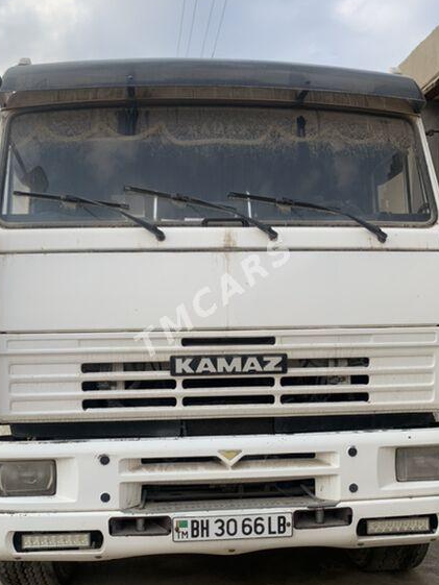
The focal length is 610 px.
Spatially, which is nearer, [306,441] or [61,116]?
[306,441]

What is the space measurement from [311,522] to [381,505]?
33 cm

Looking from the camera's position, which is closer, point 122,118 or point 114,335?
point 114,335

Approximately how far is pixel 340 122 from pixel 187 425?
1.80 metres

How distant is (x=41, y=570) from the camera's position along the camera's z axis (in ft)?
10.5

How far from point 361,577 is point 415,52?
656 cm

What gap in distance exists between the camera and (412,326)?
9.35 feet

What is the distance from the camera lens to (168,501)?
2.71 meters

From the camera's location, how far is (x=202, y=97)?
126 inches

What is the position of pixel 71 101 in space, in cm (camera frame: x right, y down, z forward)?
(-75, -96, 317)

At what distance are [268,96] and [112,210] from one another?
3.35ft

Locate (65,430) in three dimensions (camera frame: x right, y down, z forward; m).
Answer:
(-0.72, 0.64, 2.78)

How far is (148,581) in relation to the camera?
11.4 feet

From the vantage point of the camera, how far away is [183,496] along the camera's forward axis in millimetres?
2746

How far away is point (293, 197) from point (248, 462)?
133cm

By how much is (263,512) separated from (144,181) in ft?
5.55

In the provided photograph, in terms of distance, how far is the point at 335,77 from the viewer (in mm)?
3246

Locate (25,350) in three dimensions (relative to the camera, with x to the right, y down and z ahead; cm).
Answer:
(-86, 26, 270)

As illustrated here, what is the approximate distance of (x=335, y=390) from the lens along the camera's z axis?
2.79 metres

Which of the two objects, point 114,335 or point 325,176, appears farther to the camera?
point 325,176

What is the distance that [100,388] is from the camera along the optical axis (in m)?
2.76
